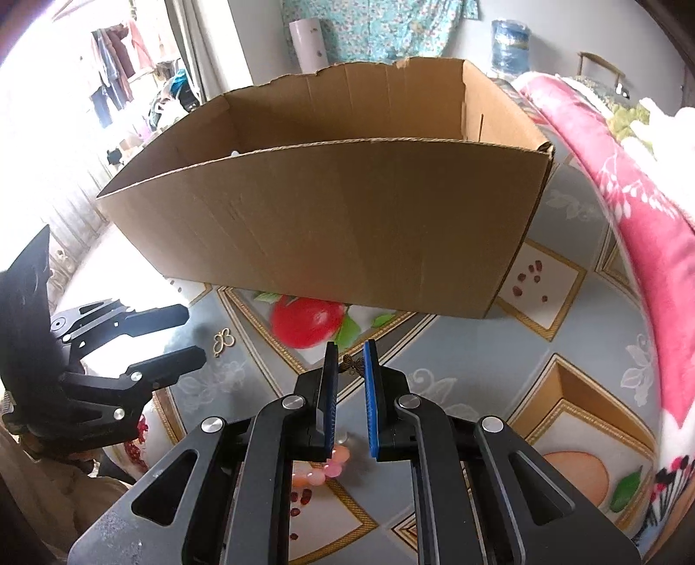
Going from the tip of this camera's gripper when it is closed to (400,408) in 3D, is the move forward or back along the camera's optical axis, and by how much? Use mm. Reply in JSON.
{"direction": "back", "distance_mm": 53}

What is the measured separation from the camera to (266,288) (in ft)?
0.602

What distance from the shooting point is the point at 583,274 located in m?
0.141

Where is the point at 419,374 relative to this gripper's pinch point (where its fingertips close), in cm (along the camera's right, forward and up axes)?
(3.5, 1.1, -1.3)

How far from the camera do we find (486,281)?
119 millimetres

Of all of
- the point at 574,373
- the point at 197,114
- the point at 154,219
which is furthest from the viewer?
the point at 197,114

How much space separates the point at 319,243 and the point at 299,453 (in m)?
0.090

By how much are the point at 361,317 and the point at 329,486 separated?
0.104 meters

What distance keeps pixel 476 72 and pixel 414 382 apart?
0.729ft

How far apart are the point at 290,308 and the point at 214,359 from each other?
0.223ft

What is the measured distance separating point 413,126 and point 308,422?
0.968 ft

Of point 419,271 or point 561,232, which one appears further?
point 561,232

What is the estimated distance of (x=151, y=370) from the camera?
11.6 cm

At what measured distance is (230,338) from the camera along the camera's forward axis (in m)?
0.174

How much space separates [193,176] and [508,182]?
128mm

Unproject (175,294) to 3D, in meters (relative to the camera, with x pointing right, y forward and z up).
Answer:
(-0.168, 0.210, -0.008)

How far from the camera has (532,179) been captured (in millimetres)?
68

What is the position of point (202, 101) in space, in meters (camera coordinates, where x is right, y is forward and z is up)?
(-1.014, 1.251, 1.226)

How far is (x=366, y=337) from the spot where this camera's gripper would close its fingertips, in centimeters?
3.1

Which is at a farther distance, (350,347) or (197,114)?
(197,114)

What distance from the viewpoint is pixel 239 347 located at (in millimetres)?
169

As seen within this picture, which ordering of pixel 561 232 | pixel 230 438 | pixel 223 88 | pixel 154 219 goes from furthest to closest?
pixel 223 88
pixel 561 232
pixel 154 219
pixel 230 438

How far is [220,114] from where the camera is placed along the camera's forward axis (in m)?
0.259

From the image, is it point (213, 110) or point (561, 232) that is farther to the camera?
point (213, 110)

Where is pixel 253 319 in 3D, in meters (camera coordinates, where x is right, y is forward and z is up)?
(-0.072, 0.180, -0.024)

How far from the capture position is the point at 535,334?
135mm

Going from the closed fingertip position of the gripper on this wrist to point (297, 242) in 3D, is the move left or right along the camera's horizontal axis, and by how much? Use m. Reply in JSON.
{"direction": "left", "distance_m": 0.029}
